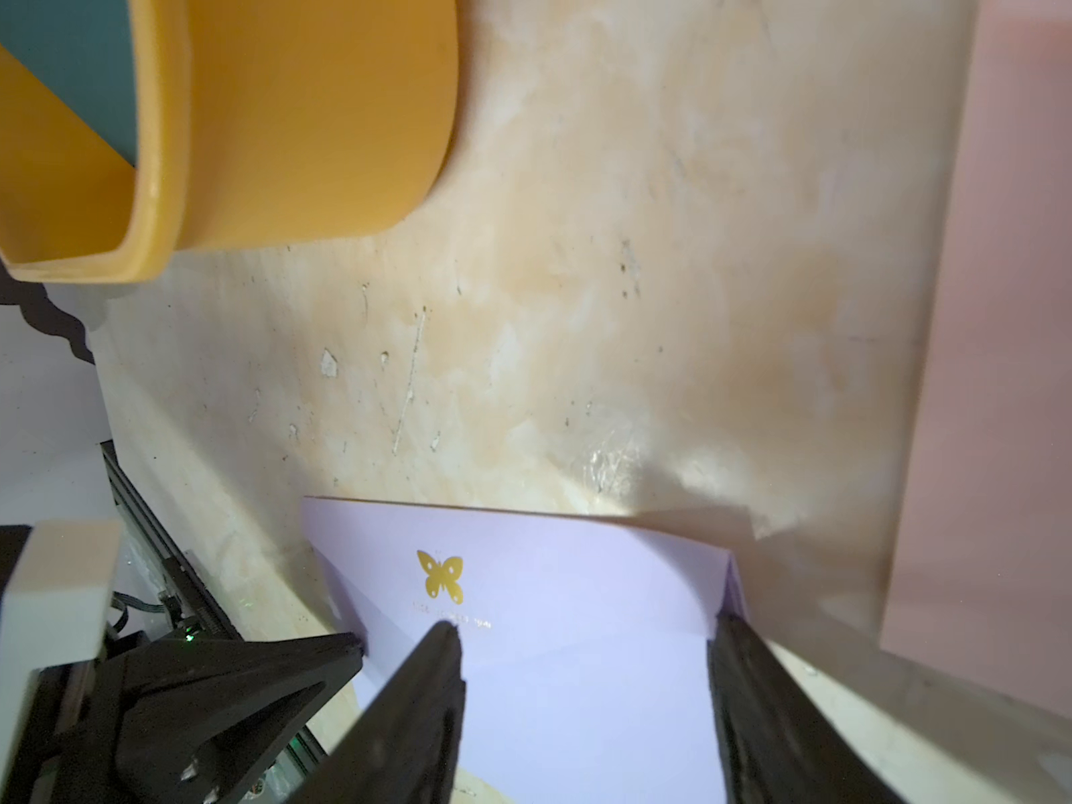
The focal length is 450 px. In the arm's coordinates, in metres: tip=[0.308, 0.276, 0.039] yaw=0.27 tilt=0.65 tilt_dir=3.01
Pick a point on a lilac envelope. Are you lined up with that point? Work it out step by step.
Lilac envelope: pixel (581, 607)
Going straight down, the gripper lands at: (644, 580)
Gap right in the image ≈ -0.019 m
Gap up in the image ≈ -0.017 m
Image right, in the arm's axes = (cos(yaw), sin(yaw)) = (cos(0.27), sin(0.27)) = (0.964, 0.267)
Image up, in the arm's axes = (-sin(yaw), cos(yaw)) = (-0.267, 0.964)
Move = gap right · image right + gap up · image up = -0.019 · (0.964, 0.267) + (-0.017) · (-0.267, 0.964) = (-0.014, -0.021) m
Target = tip + move = (0.308, 0.276) + (-0.014, -0.021) = (0.294, 0.255) m
Length of the move = √((-0.014)² + (-0.021)²) = 0.025 m
Lined up (within 0.02 m)? 0.025 ≥ 0.02, so no
